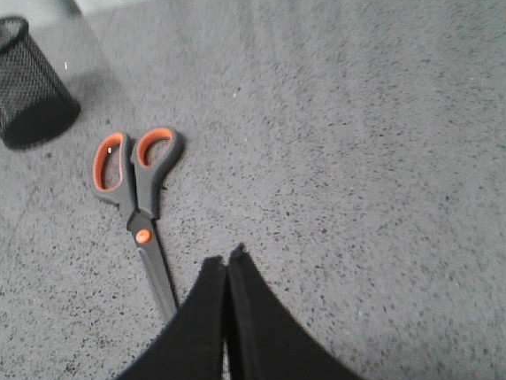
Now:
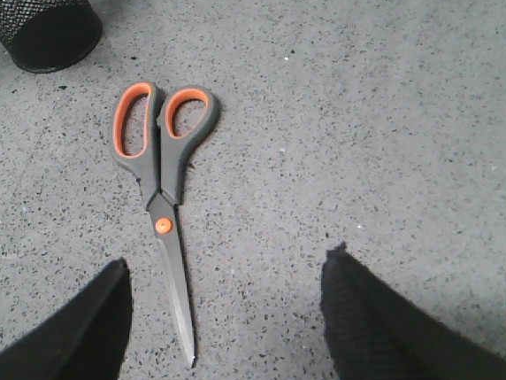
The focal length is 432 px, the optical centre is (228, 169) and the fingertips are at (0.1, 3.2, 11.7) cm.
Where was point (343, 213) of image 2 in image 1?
[299, 193]
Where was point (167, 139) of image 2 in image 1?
[140, 169]
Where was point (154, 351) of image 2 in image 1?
[145, 343]
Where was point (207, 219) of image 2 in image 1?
[182, 225]
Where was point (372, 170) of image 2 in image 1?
[318, 156]
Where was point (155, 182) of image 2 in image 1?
[132, 204]
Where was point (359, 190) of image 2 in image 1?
[309, 174]
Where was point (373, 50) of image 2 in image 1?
[303, 74]
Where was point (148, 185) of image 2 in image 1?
[126, 207]
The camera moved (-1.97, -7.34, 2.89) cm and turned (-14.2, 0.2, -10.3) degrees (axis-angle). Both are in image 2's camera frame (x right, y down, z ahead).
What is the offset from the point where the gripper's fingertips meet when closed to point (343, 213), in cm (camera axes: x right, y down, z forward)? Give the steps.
Same point in image 1: (299, 193)
Lens distortion: small
With the camera's turn undone = (299, 193) rotated by (14.2, -0.2, 10.3) degrees = (303, 98)
Shift in y = 98 - 213 = -115 px
Pixels from centre = 98 - 169 = -71 px
Depth = (focal length · move down - pixels from centre · move ahead) / shift = (432 · (-7.34) - (-71) · 2.89) / (-115) = (-3170.88 - (-205.19)) / (-115) = -2965.69 / (-115) = 25.8 cm
Right of the camera = (x - centre x) · depth / focal length = (343 - 228) · 25.8 / 432 = 6.9 cm
Down from the camera = (y - centre y) · depth / focal length = (213 - 169) · 25.8 / 432 = 2.6 cm
Offset = (right, down, depth) - fingertips = (6.9, 2.6, 25.8) - (0.1, 3.2, 11.7) = (6.8, -0.6, 14.1) cm
If I closed now, would that point be between the fingertips? no
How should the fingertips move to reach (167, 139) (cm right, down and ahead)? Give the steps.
Same point in image 1: (140, 169)
Lens distortion: small
With the camera's turn undone = (140, 169) rotated by (14.2, -0.2, 10.3) degrees = (147, 43)
Shift in y = 43 - 139 = -96 px
Pixels from centre = 43 - 169 = -126 px
Depth = (focal length · move down - pixels from centre · move ahead) / shift = (432 · (-7.34) - (-126) · 2.89) / (-96) = (-3170.88 - (-364.14)) / (-96) = -2806.74 / (-96) = 29.2 cm
Right of the camera = (x - centre x) · depth / focal length = (167 - 228) · 29.2 / 432 = -4.1 cm
Down from the camera = (y - centre y) · depth / focal length = (139 - 169) · 29.2 / 432 = -2.0 cm
Offset = (right, down, depth) - fingertips = (-4.1, -2.0, 29.2) - (0.1, 3.2, 11.7) = (-4.2, -5.2, 17.5) cm
If I closed now, would that point be between the fingertips? no
